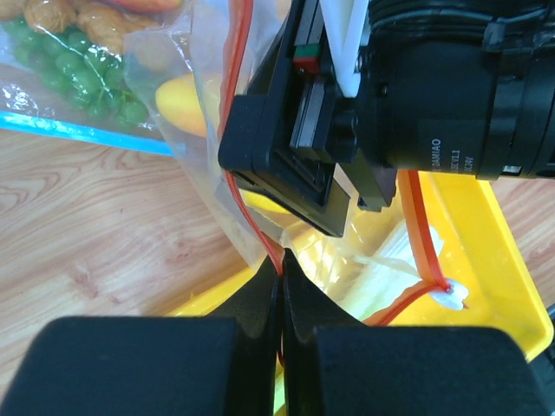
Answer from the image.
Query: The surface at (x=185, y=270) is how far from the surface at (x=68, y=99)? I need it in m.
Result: 0.180
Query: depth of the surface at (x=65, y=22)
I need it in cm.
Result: 25.0
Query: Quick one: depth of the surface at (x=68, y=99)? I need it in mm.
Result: 277
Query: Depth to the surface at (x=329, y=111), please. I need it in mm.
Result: 88
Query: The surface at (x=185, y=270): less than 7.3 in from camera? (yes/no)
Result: no
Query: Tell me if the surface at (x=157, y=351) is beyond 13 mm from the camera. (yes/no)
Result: yes
